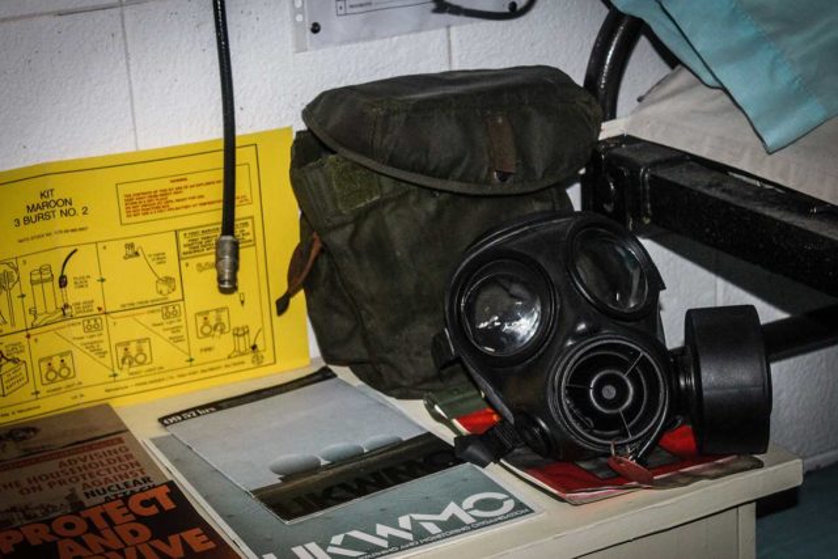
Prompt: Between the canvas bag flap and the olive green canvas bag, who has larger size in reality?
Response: The olive green canvas bag

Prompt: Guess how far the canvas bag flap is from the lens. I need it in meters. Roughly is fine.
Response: 1.5m

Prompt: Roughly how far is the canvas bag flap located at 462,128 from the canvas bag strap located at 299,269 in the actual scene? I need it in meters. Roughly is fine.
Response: 0.2m

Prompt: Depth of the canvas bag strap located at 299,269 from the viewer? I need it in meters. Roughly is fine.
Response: 1.6m

